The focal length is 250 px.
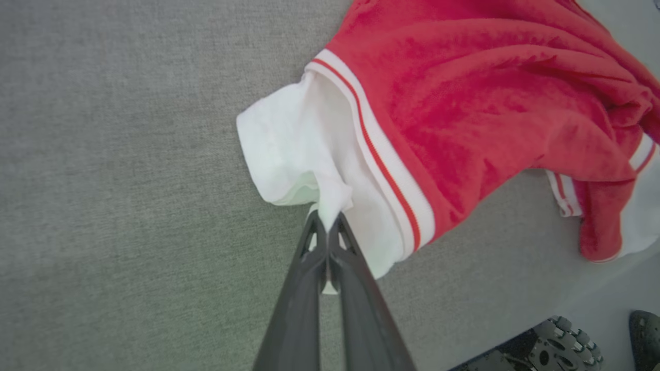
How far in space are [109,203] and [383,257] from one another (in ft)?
0.433

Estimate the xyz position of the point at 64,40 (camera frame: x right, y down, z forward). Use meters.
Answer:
(-0.141, -0.073, 0.126)

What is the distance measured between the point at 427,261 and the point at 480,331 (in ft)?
0.208

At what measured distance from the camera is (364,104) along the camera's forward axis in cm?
13.4

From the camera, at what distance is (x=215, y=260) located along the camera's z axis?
0.125m

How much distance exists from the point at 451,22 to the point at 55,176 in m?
0.242

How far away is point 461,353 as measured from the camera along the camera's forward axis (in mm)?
159

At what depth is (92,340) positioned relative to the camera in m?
0.108

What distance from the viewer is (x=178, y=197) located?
123 millimetres

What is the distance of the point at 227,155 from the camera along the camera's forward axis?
0.132 meters

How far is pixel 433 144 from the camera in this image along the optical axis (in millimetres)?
154

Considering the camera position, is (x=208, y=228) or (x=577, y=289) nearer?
(x=208, y=228)

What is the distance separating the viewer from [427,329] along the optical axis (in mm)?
153

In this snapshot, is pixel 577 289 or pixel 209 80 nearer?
pixel 209 80

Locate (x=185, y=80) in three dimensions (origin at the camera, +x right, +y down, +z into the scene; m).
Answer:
(-0.077, -0.052, 0.134)

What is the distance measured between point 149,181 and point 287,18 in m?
0.126

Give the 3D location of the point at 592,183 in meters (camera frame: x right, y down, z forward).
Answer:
(0.211, 0.006, 0.193)

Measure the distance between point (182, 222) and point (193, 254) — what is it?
0.016m

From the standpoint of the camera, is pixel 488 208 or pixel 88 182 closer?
pixel 88 182

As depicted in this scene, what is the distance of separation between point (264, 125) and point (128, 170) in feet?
0.224

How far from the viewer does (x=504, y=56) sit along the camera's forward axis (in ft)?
0.582
